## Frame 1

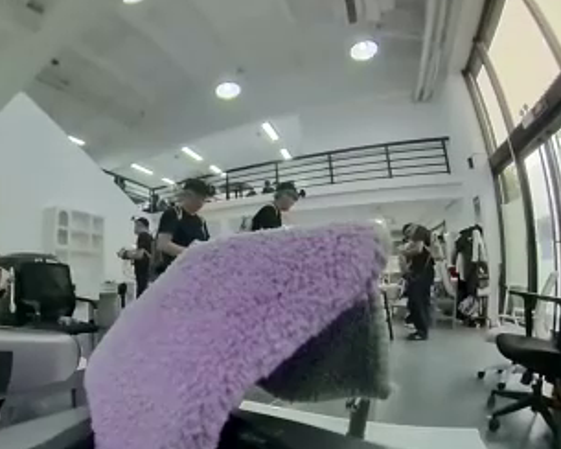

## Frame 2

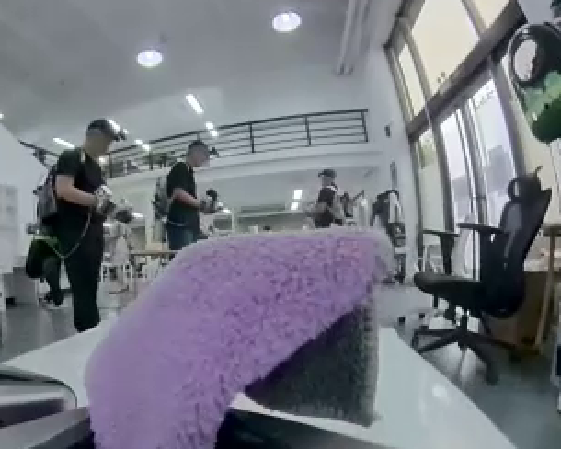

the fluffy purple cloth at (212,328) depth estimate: 0.2 feet.
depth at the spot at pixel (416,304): 9.3 feet.
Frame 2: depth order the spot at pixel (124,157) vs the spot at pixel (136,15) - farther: The spot at pixel (124,157).
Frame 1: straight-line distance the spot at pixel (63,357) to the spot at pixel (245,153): 23.7 feet.
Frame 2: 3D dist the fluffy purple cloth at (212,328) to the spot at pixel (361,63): 22.0 feet.
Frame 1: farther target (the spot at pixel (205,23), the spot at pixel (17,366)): The spot at pixel (205,23).
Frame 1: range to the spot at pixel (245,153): 23.2 feet.
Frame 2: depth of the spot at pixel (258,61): 19.3 feet.
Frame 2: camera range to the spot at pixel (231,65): 19.2 feet.
